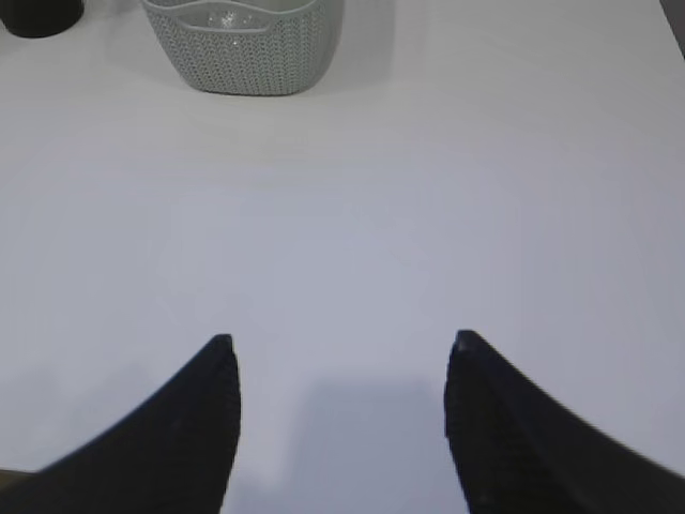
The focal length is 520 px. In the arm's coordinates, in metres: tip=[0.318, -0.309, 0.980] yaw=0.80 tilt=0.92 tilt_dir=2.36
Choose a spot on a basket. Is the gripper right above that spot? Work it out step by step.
Basket: pixel (244, 43)
Going straight down, the gripper lands at: (328, 452)
Gap right in the picture: about -0.066 m
Gap up in the picture: about 0.298 m
Picture right, in the arm's axes = (cos(yaw), sin(yaw)) = (cos(0.80), sin(0.80)) = (0.697, 0.717)
Picture up, in the arm's axes = (-sin(yaw), cos(yaw)) = (-0.717, 0.697)
Move = gap right * picture right + gap up * picture up = -0.066 * (0.697, 0.717) + 0.298 * (-0.717, 0.697) = (-0.260, 0.160) m
Goal = tip + move = (0.318, -0.309) + (-0.260, 0.160) = (0.058, -0.149) m
Distance to move = sqrt((-0.260)^2 + 0.160^2) = 0.305 m
Lined up (within 0.02 m)? 0.305 >= 0.02, so no
